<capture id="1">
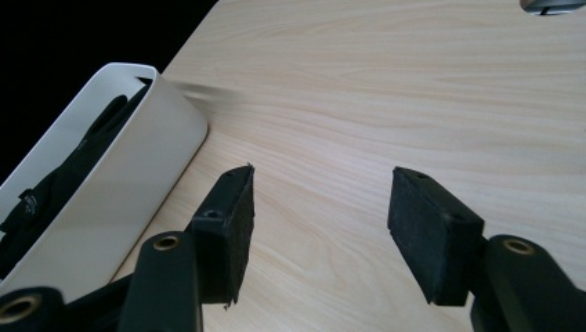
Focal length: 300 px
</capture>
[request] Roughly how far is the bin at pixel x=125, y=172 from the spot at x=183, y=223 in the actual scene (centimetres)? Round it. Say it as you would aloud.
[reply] Eight centimetres.
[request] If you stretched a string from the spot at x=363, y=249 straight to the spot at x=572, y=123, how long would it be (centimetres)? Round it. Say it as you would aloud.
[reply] Sixteen centimetres.
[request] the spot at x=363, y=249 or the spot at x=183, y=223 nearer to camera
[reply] The spot at x=363, y=249.
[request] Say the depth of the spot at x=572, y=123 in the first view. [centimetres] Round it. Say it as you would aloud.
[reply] Nineteen centimetres.
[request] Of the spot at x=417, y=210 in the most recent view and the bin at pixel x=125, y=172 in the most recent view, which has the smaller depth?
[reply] The spot at x=417, y=210 in the most recent view.
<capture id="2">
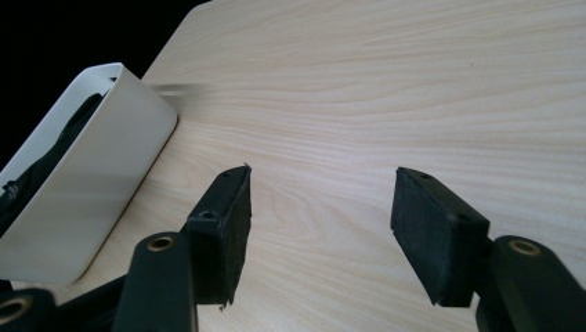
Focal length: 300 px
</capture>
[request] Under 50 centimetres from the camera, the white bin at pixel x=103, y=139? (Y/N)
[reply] Y.
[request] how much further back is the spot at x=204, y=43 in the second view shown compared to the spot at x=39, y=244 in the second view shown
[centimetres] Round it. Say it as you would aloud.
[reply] Twenty centimetres.
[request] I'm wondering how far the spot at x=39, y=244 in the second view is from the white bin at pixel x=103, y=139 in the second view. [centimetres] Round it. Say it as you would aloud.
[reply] Thirteen centimetres.
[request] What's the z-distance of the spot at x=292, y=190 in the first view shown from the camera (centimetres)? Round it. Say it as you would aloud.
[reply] Twenty-eight centimetres.
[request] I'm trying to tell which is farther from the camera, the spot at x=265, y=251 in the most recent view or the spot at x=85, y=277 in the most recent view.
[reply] The spot at x=85, y=277 in the most recent view.
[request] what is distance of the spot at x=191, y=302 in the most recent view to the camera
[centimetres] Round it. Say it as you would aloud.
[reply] Five centimetres.
